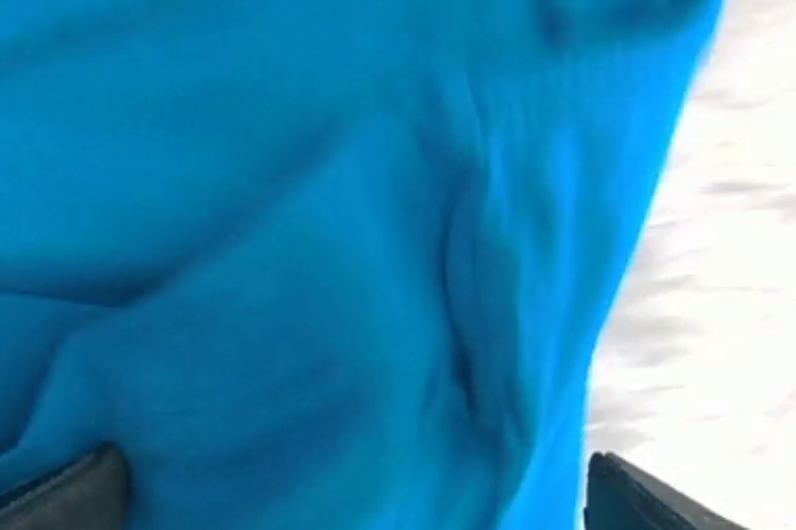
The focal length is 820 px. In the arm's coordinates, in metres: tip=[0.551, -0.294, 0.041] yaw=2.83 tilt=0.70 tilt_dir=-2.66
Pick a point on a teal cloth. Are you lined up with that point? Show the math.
Teal cloth: at (244, 177)
Going straight down, the gripper lands at: (318, 438)
Offset right in the image ≈ -0.009 m
Offset up in the image ≈ 0.050 m
Image right, in the arm's axes = (cos(yaw), sin(yaw)) = (cos(2.83), sin(2.83)) = (-0.952, 0.307)
Image up, in the arm's axes = (-sin(yaw), cos(yaw)) = (-0.307, -0.952)
Move = offset right × image right + offset up × image up = -0.009 × (-0.952, 0.307) + 0.050 × (-0.307, -0.952) = (-0.007, -0.050) m
Goal = tip + move = (0.551, -0.294) + (-0.007, -0.050) = (0.544, -0.344) m
Distance to move = √((-0.007)² + (-0.050)²) = 0.050 m
Lined up (within 0.02 m)? 0.050 ≥ 0.02, so no
